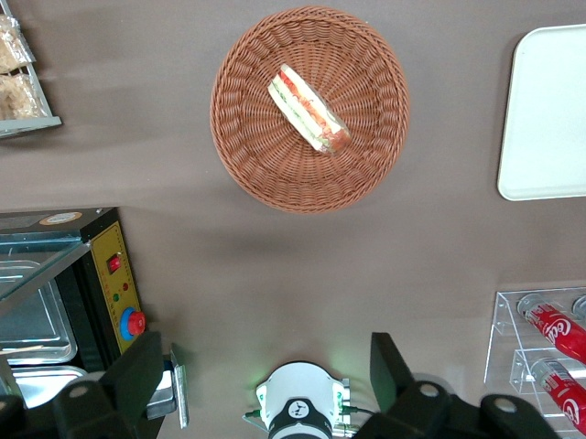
the sandwich at pixel column 309, row 110_width (cm)	5.2
the yellow panel at pixel column 111, row 275 z distance from camera (cm)	59.1
further back: the reddish-brown wicker basket at pixel column 248, row 155 or the sandwich at pixel column 309, row 110	reddish-brown wicker basket
